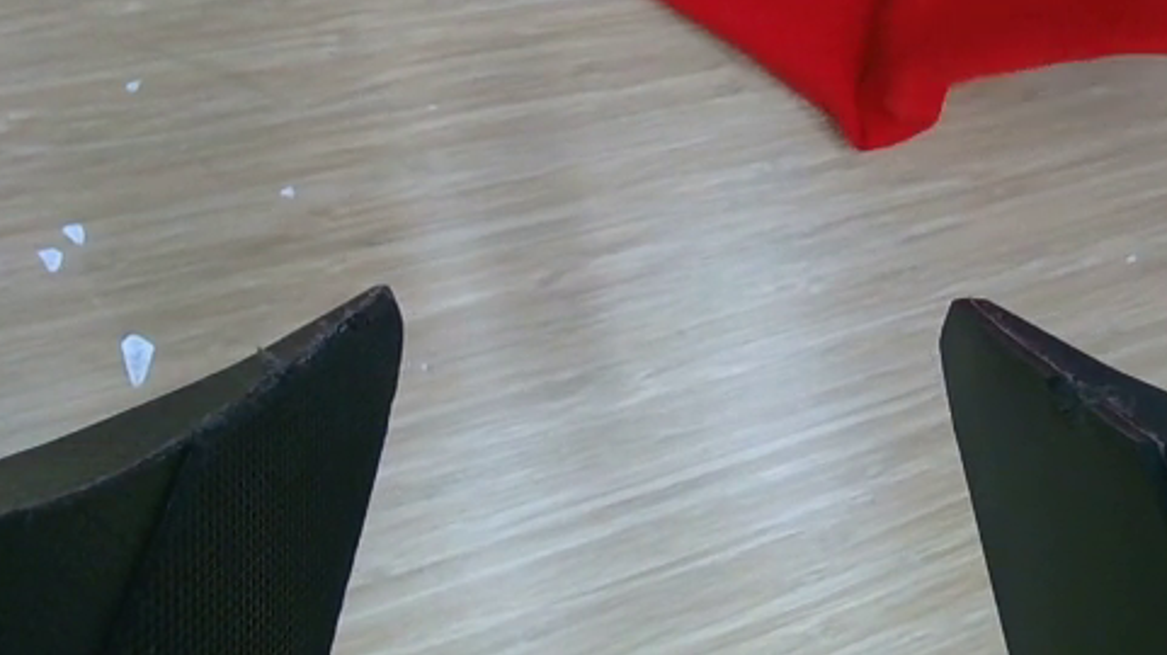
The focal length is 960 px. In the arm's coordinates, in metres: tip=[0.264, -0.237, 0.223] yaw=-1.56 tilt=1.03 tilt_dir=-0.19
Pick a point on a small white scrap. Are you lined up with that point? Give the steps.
Small white scrap: at (134, 350)
Spot straight below the gripper: (504, 322)
Gap right in the picture ≈ -0.119 m
Gap up in the picture ≈ -0.009 m
Picture right, in the arm's axes = (cos(yaw), sin(yaw)) = (cos(-1.56), sin(-1.56)) = (0.011, -1.000)
Picture up, in the arm's axes = (-sin(yaw), cos(yaw)) = (1.000, 0.011)
Move = gap right × picture right + gap up × picture up = -0.119 × (0.011, -1.000) + (-0.009) × (1.000, 0.011) = (-0.010, 0.119) m
New position = tip + move = (0.264, -0.237) + (-0.010, 0.119) = (0.254, -0.118) m
Length of the move = √((-0.010)² + 0.119²) = 0.119 m
Lined up (within 0.02 m)? 0.119 ≥ 0.02, so no
